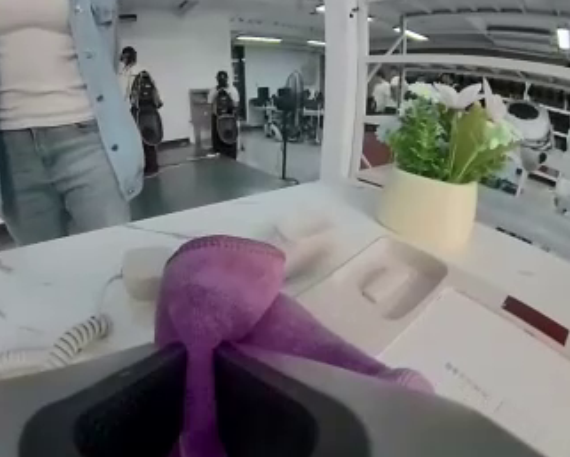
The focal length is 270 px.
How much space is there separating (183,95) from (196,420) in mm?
5328

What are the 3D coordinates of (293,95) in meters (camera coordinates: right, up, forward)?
(0.175, 1.698, 3.280)

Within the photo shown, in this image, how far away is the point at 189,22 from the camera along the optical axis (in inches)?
150.65

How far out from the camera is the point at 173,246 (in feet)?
0.966

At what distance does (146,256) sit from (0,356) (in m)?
0.135

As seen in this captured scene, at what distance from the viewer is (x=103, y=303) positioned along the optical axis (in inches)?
7.68

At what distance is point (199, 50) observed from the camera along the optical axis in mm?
4192

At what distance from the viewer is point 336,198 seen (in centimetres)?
46.4

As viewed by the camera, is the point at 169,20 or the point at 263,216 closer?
the point at 263,216

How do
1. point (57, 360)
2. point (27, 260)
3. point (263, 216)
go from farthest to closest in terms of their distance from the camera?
point (263, 216)
point (27, 260)
point (57, 360)

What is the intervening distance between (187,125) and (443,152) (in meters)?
5.190

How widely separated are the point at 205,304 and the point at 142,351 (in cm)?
3.2

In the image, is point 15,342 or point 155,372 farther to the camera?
point 15,342

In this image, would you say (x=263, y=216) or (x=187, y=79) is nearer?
(x=263, y=216)

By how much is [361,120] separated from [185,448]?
7.203ft

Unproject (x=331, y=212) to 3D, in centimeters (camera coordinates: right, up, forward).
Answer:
(6.9, 2.3, 41.0)

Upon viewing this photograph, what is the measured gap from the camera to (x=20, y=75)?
310 millimetres

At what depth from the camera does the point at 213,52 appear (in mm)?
4363

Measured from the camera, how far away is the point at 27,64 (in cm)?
31.0

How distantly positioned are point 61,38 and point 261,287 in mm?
631

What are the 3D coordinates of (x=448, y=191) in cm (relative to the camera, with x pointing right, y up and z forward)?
(19.0, 4.0, 30.4)

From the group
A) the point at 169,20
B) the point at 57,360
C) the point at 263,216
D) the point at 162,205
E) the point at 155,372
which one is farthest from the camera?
the point at 169,20

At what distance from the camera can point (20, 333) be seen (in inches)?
5.61
